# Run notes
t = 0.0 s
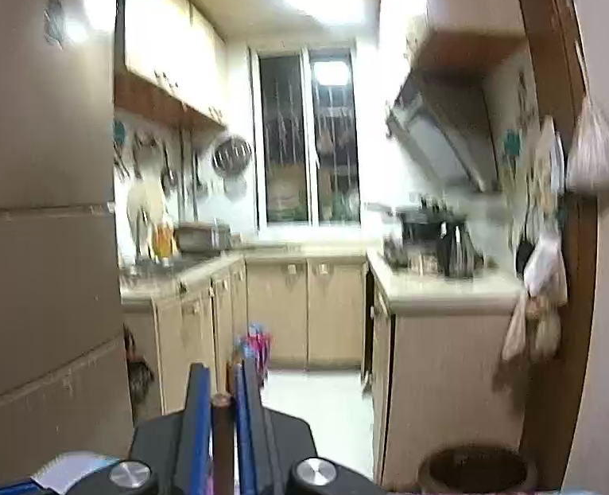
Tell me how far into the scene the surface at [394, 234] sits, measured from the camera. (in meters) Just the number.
2.59
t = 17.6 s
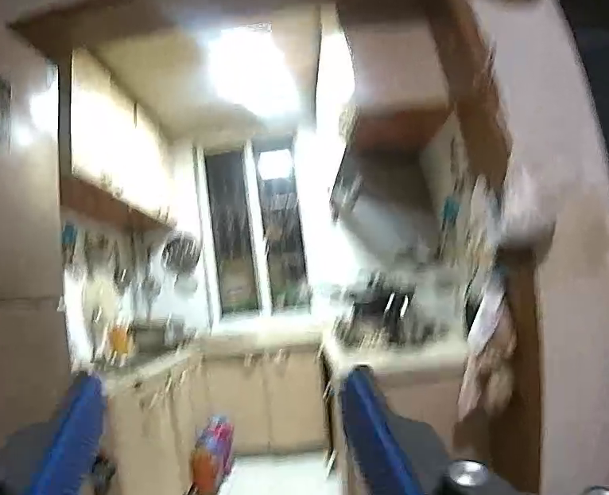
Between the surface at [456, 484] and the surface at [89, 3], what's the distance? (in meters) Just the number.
1.76
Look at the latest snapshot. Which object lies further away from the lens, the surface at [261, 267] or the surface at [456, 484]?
surface at [261, 267]
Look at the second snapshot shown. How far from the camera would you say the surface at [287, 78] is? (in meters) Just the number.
2.87
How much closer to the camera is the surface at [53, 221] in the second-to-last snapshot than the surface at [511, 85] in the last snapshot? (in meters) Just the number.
0.43
